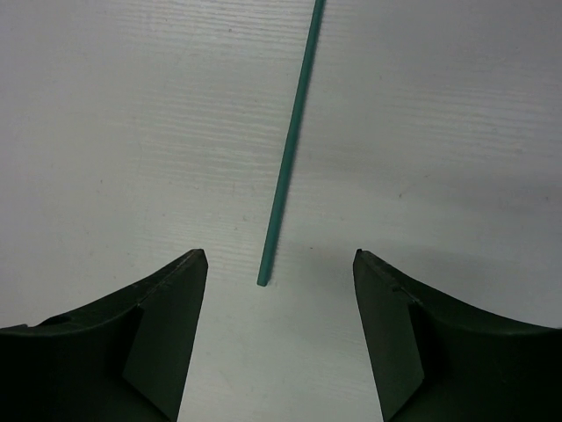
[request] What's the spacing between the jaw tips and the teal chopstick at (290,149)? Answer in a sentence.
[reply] From the end effector fingertips to the teal chopstick at (290,149) it is 79mm.
